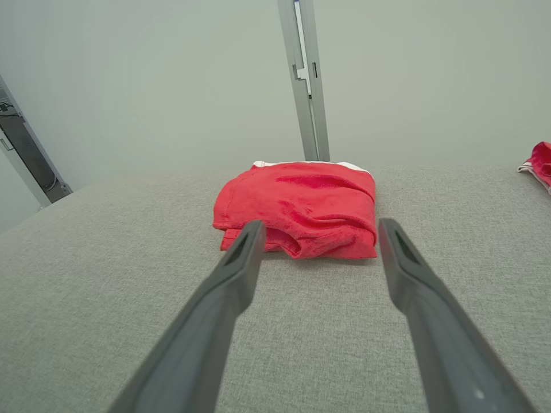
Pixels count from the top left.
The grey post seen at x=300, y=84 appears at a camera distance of 0.723 metres.
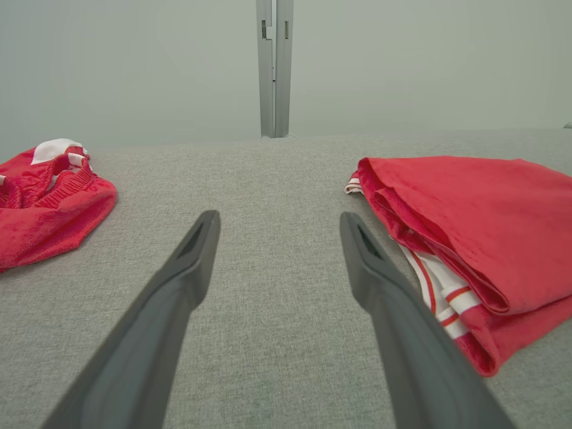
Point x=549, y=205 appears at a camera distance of 0.235 metres.
